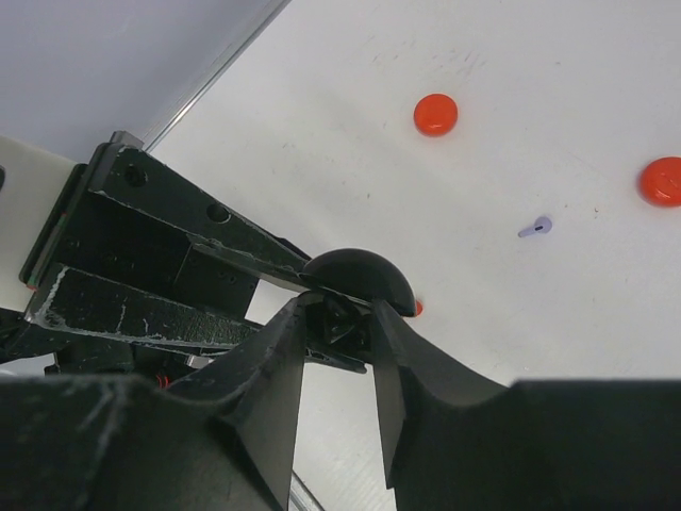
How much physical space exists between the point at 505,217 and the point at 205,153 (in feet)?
1.274

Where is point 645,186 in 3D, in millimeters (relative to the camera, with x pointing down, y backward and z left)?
(-70, -400, -296)

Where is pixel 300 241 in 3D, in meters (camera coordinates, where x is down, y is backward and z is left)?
(-0.021, -0.492, 0.049)

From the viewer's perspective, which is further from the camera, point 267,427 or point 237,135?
point 237,135

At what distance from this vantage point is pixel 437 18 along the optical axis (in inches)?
20.13

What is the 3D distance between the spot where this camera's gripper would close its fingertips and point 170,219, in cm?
7.2

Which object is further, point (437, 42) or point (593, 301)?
point (437, 42)

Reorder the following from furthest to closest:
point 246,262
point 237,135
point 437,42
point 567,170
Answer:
point 237,135 > point 437,42 > point 567,170 > point 246,262

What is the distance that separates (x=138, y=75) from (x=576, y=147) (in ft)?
1.910

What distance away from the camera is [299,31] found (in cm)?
56.1

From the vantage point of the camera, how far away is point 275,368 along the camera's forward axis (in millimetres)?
87

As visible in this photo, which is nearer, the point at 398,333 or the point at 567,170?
the point at 398,333

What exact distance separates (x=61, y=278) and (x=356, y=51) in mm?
492

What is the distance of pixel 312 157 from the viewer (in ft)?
1.683

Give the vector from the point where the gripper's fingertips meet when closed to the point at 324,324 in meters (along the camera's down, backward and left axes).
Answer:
(0.008, -0.013, 0.006)

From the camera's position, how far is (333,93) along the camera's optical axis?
20.68 inches

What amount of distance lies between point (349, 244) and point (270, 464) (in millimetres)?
404

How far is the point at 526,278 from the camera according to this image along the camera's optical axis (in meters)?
0.418

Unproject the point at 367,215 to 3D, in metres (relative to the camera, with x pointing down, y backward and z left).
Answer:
(-0.049, -0.477, -0.029)

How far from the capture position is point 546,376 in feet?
1.293

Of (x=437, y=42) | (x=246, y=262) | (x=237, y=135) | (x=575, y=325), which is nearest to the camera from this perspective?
(x=246, y=262)

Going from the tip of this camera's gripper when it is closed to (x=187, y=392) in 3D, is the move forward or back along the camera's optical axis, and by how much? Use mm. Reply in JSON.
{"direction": "back", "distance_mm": 81}

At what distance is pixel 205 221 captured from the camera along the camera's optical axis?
0.164 metres

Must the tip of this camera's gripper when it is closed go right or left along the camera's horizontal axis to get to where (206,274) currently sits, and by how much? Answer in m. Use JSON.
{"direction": "left", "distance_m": 0.062}

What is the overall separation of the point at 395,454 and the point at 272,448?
0.025m

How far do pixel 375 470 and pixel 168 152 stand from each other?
1.574 feet

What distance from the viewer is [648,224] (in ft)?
1.314
